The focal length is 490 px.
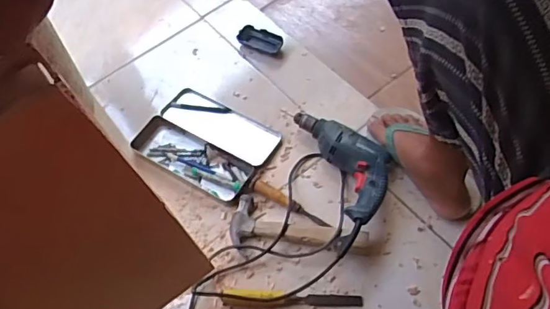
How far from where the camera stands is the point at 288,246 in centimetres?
90.6

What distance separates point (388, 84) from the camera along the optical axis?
1123 millimetres

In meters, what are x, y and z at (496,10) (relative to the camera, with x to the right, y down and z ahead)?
(0.219, -0.143, 0.490)

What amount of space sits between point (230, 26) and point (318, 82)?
273mm

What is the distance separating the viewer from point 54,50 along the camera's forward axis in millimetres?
981

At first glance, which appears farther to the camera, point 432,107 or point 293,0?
point 293,0

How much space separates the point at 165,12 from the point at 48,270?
0.73 meters

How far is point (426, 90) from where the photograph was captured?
0.63 meters

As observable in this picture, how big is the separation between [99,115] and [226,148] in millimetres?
346

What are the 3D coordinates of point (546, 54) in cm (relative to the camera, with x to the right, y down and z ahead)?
(26.9, -9.9, 49.0)

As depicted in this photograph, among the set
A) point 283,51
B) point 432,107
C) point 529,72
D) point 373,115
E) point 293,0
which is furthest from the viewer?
point 293,0

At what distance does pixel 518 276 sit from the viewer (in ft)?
1.28

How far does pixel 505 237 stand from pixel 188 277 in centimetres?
49.4

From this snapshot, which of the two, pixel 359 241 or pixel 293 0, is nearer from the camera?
pixel 359 241

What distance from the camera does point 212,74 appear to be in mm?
1162

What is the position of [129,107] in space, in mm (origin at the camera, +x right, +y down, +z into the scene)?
(-335, -109, 1138)

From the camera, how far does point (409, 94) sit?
3.561ft

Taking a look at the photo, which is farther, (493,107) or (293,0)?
(293,0)

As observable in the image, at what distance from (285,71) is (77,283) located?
0.63 meters

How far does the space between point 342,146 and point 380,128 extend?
4.51 inches

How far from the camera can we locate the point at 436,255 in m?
0.88

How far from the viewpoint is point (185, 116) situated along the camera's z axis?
1060 mm

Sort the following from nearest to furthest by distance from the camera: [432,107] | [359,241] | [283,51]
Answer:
1. [432,107]
2. [359,241]
3. [283,51]
